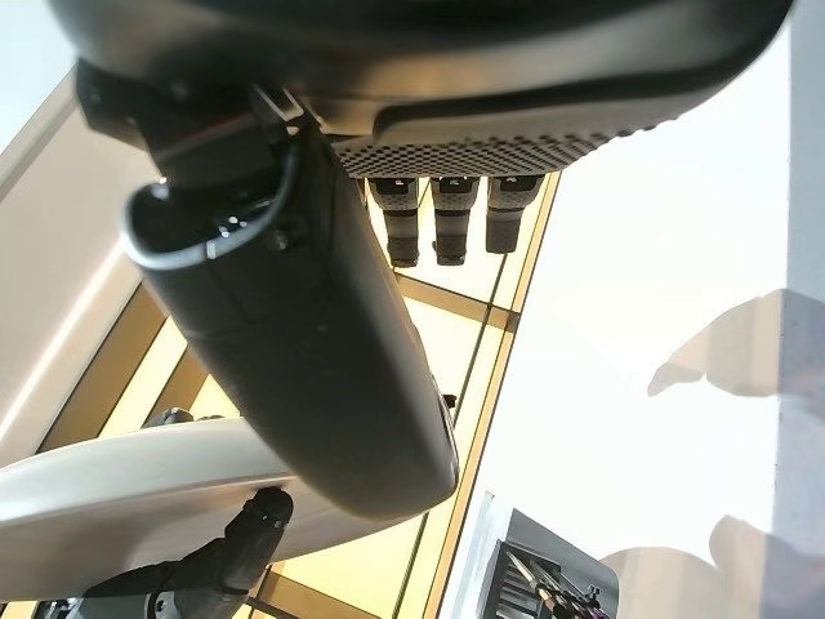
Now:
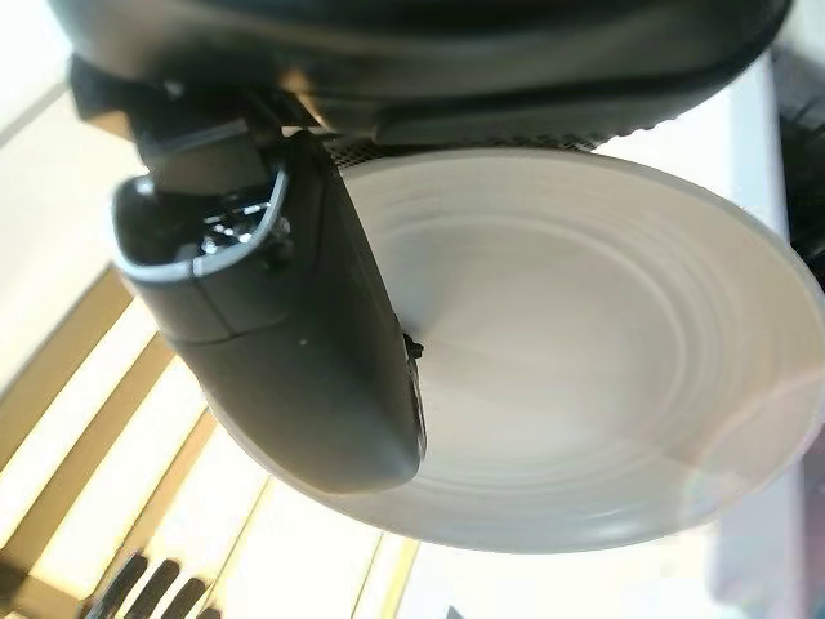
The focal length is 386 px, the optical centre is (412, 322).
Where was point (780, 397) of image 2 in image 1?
out of view
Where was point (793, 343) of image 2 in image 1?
out of view
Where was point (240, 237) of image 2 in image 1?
moved
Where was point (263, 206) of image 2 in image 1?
moved
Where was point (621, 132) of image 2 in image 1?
on the gripper
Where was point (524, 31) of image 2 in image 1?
on the gripper
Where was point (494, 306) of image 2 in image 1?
hidden
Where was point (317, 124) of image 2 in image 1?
on the gripper
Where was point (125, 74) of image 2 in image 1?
on the gripper
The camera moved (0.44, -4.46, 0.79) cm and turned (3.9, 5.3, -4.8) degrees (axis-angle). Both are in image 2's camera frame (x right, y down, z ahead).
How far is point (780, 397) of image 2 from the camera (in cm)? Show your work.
In image 1: out of view, so can't triangulate
Estimated depth ≈ 11.6 cm
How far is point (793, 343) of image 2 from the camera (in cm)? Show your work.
In image 1: out of view, so can't triangulate
Estimated depth ≈ 10.5 cm
